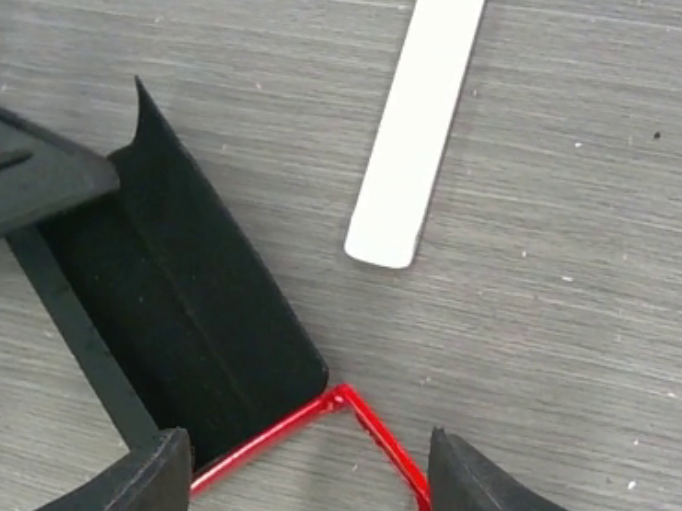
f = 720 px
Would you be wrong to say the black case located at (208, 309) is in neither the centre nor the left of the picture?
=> yes
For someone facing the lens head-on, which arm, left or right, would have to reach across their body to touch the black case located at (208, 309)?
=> left
